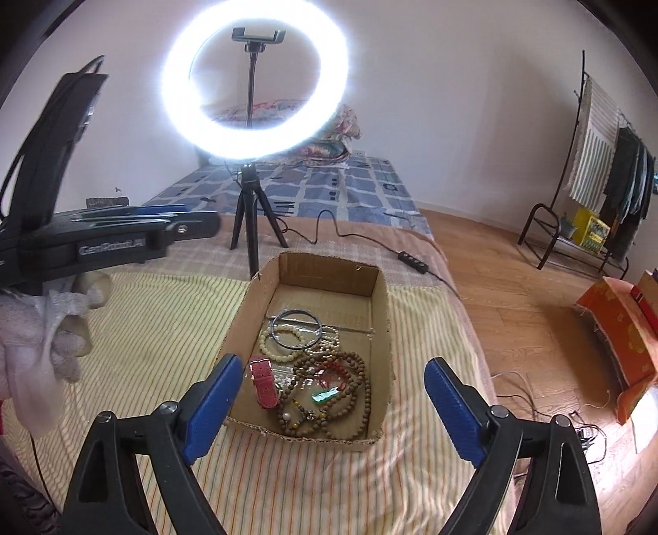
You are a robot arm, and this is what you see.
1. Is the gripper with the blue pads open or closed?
The gripper is open.
2. I'm trying to tell which is farther from the camera, the shallow cardboard box seen at 329,264 or the red watch seen at 263,383.
shallow cardboard box
3. Range to the spot at 314,170 (centimeters)? Digits only.
103.9
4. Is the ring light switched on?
Yes, it is glowing.
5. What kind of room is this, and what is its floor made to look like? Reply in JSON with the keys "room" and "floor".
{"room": "bedroom", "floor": "wood"}
